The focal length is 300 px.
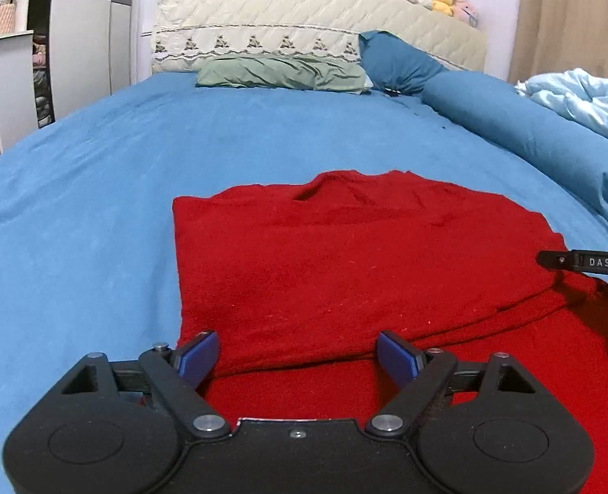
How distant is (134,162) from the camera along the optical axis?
0.33m

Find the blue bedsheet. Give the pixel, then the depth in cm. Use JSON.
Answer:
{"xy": [100, 169], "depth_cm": 30.5}

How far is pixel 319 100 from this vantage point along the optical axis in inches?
30.99

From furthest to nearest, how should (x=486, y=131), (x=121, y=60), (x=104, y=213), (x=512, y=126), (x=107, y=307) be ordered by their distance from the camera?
(x=121, y=60), (x=486, y=131), (x=512, y=126), (x=104, y=213), (x=107, y=307)

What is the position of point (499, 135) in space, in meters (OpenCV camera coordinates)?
(0.541, -0.317, 0.660)

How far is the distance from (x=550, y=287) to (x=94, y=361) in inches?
12.51

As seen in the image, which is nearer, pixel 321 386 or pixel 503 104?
pixel 321 386

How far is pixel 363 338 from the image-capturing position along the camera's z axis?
14.9 cm

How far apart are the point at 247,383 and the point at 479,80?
1.10m

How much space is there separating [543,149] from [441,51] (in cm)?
112.5

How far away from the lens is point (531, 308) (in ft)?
0.59

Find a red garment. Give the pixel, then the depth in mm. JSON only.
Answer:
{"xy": [342, 270], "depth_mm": 191}

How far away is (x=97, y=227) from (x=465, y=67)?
6.069ft

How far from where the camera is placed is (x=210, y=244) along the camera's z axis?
188 mm

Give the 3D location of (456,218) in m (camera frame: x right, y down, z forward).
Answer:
(0.154, -0.030, 0.276)

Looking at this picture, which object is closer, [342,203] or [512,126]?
[342,203]

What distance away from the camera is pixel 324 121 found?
1.879 ft

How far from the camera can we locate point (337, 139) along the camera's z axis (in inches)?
18.41

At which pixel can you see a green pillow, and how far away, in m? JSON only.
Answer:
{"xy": [281, 72], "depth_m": 0.949}

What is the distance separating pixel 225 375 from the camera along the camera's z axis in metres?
0.13
